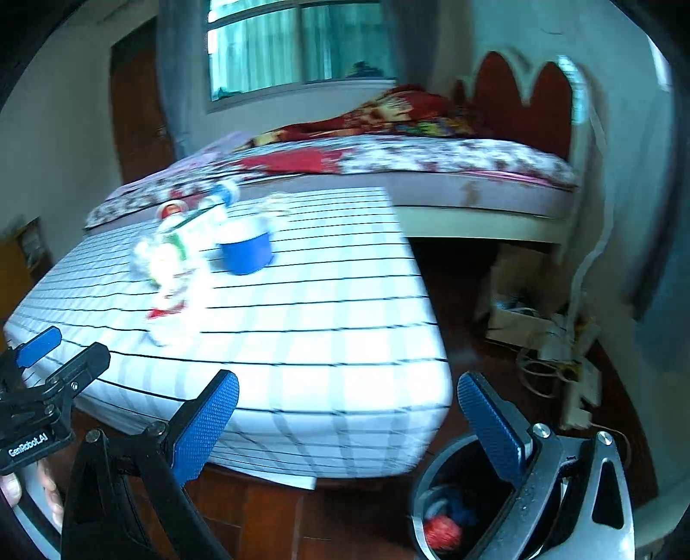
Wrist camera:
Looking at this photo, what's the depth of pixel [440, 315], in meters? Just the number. 0.847
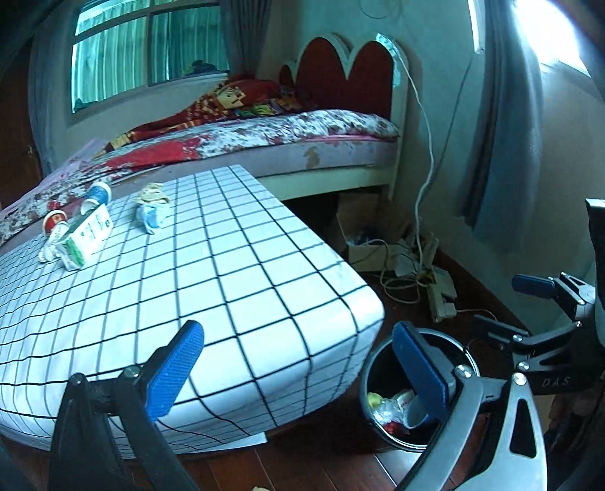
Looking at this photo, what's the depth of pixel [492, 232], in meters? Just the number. 0.471
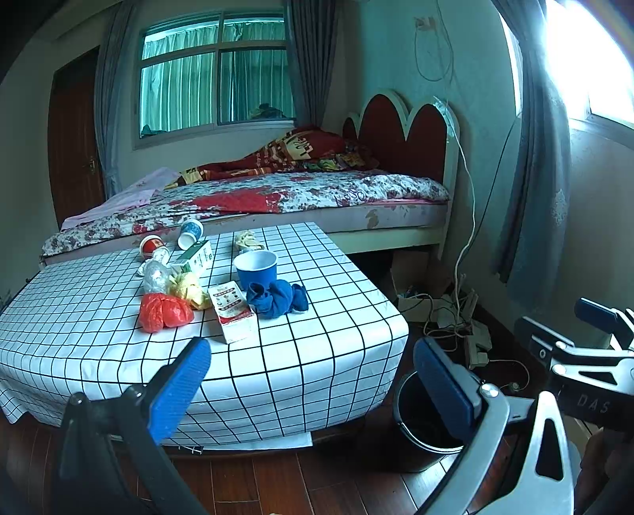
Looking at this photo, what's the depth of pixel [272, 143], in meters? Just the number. 1.792
